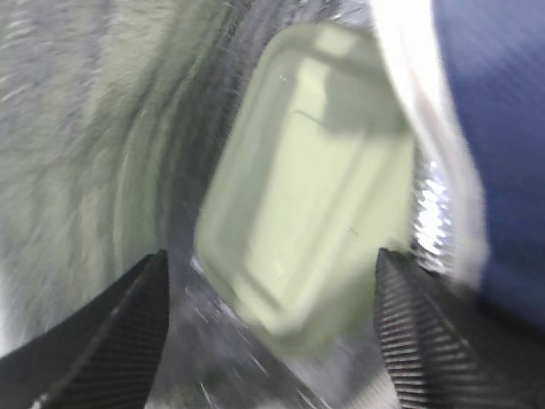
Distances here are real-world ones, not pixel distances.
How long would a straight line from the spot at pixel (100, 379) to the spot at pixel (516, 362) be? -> Close to 7.1 centimeters.
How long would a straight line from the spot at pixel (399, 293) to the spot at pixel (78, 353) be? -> Close to 7.0 centimeters.
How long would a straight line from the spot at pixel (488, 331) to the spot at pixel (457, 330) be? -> Close to 0.6 centimeters.
